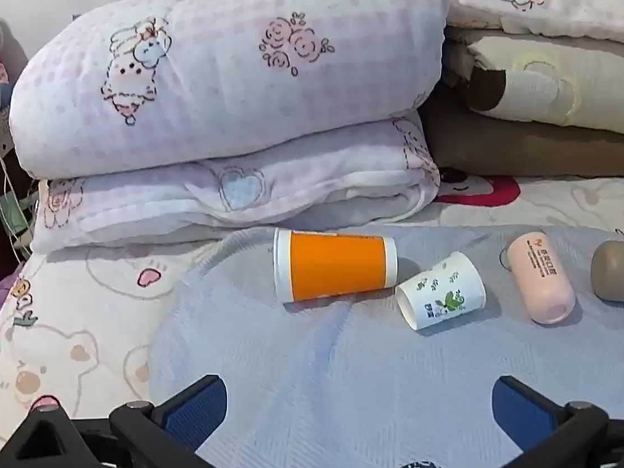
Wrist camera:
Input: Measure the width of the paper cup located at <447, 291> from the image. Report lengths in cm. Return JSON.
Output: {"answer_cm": 5.6}
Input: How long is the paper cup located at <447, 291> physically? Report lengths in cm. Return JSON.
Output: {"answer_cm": 9.1}
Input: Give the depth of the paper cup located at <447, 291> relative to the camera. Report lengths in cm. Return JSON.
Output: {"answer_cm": 42.2}
